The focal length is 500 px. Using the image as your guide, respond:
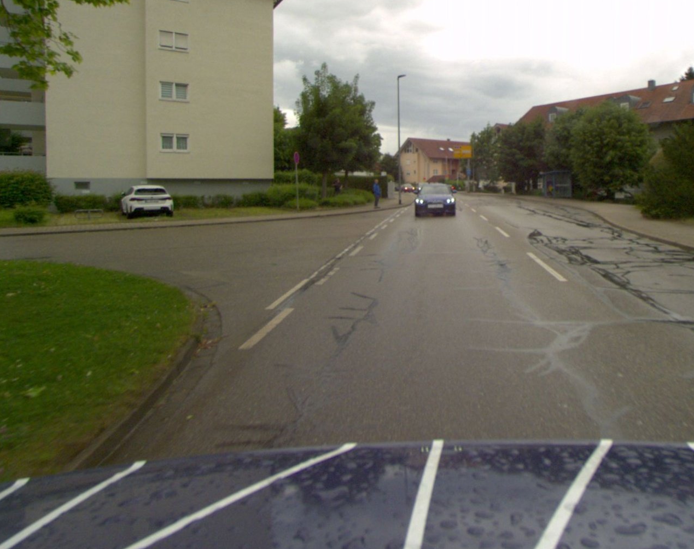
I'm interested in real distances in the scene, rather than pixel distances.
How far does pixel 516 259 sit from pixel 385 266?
261 cm

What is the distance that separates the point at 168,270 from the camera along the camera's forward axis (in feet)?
35.5

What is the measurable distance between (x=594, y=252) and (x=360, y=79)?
28.8 meters

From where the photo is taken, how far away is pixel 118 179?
28.4m

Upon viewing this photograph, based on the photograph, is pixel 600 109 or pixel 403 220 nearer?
pixel 403 220

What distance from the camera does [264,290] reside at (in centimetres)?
847

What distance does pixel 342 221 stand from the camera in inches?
825

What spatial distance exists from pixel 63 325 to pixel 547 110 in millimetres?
65914

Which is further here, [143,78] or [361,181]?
[361,181]

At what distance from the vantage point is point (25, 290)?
24.5 ft

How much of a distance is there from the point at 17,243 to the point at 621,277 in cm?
1715

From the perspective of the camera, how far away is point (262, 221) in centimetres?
2221

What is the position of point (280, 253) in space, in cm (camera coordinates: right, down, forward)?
(-142, -56, 1235)

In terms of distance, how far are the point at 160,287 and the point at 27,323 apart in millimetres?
3259

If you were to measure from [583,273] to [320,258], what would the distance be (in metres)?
5.75

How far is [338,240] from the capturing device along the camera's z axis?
14.6 m

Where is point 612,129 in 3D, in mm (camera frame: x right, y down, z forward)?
(18894, -10078, 31465)

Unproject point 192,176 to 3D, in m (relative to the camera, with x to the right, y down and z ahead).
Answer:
(-8.27, -5.61, 29.28)

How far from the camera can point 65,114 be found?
27034 mm

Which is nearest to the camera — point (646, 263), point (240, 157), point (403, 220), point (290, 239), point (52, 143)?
point (646, 263)

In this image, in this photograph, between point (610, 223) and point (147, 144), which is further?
point (147, 144)

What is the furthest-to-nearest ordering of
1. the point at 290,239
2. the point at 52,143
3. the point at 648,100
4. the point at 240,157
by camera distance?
1. the point at 648,100
2. the point at 240,157
3. the point at 52,143
4. the point at 290,239

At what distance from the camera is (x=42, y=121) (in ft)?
91.9
